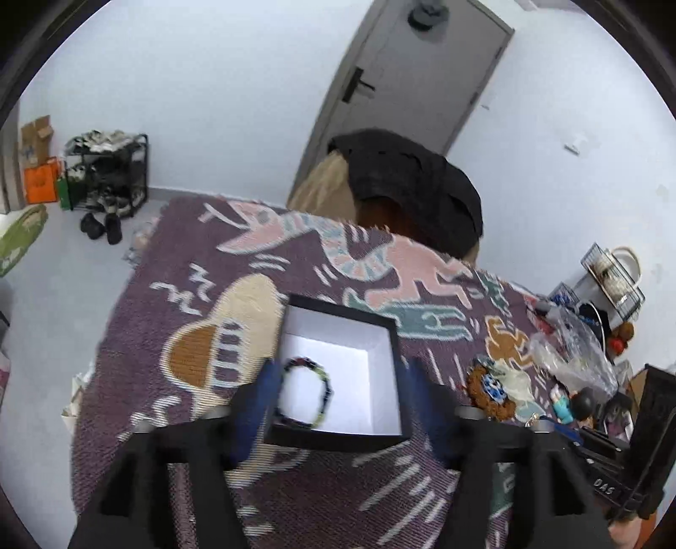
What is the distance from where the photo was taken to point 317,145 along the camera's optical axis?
4.573 ft

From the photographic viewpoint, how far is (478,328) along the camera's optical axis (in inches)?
15.87

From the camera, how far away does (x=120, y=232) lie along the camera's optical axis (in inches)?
41.97

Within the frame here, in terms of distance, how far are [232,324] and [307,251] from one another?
0.17m

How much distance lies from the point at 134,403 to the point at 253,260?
0.22 metres

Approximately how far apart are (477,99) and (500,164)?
0.60 meters

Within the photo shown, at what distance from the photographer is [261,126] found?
1.24m

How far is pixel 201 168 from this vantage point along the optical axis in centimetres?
134.8

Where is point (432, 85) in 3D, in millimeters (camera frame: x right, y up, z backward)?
(566, 1277, -1143)

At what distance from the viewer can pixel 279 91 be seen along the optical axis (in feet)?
3.60

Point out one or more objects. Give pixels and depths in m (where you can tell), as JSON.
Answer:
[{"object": "dark bead bracelet", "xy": [305, 391]}, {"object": "black box", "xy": [382, 330], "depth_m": 0.252}, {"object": "clear plastic bag", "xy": [571, 354]}, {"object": "black garment", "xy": [405, 186], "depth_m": 0.570}, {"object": "shoe rack", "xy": [110, 177]}, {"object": "purple patterned cloth", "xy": [203, 270], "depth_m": 0.272}]

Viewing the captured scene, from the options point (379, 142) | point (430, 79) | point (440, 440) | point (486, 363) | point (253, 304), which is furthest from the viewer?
point (430, 79)

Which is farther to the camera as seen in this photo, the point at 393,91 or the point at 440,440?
the point at 393,91

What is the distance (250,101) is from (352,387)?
1.55 m

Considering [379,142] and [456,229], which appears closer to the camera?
[379,142]

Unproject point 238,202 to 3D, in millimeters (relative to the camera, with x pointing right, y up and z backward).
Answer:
(-149, 135, -347)

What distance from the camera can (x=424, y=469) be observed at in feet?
0.67

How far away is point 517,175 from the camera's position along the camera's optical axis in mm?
987
